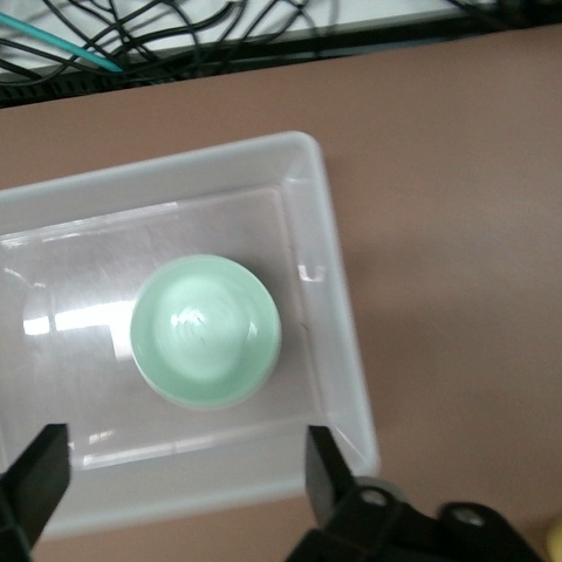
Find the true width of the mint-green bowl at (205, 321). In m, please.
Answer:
0.127 m
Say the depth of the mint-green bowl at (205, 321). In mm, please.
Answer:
405 mm
